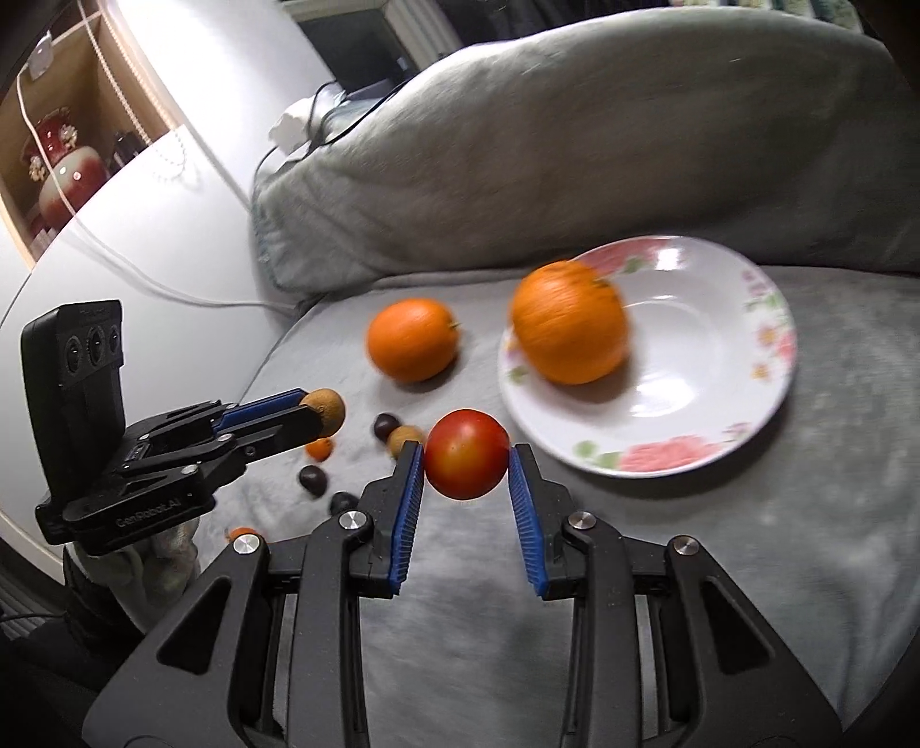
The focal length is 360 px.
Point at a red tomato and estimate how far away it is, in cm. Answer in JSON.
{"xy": [467, 445], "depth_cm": 11.6}
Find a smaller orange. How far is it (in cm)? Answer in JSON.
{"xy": [413, 339], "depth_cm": 24.8}
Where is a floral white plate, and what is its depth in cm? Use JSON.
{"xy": [707, 372], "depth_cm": 16.5}
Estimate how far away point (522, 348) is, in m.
0.195
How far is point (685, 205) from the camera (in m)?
0.195
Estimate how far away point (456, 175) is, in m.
0.252
